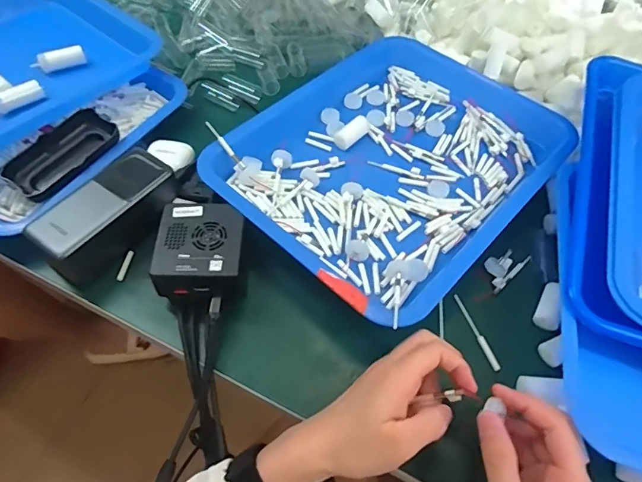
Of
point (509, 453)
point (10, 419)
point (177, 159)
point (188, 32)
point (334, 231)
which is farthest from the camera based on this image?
point (10, 419)

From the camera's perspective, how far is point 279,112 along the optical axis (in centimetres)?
49.0

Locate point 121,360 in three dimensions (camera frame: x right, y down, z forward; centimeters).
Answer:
(-46.4, 27.8, 105.6)

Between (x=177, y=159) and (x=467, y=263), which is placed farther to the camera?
(x=177, y=159)

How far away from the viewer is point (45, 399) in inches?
39.83

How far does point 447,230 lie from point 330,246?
112 millimetres

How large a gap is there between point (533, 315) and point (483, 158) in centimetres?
17.5

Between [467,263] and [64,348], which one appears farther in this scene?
[64,348]

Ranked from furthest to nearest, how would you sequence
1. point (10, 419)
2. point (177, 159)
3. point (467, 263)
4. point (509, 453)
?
point (10, 419) → point (177, 159) → point (467, 263) → point (509, 453)

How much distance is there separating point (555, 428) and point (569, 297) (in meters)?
0.112

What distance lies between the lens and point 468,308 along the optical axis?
1.336 ft

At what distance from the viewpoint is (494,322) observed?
0.402 meters

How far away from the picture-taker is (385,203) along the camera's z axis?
1.456ft

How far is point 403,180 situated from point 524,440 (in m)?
0.255

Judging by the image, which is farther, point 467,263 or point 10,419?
point 10,419

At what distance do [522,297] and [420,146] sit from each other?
0.192m

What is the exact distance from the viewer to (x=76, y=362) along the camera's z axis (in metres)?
1.032

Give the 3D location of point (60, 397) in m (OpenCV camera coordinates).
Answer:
(-0.588, 0.352, 1.024)

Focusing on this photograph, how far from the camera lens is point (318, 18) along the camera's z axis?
632mm

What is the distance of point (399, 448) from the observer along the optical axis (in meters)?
0.286

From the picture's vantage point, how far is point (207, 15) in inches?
25.17

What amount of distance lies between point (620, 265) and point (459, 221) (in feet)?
0.441

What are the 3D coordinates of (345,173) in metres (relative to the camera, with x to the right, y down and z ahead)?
(0.025, -0.070, 0.469)
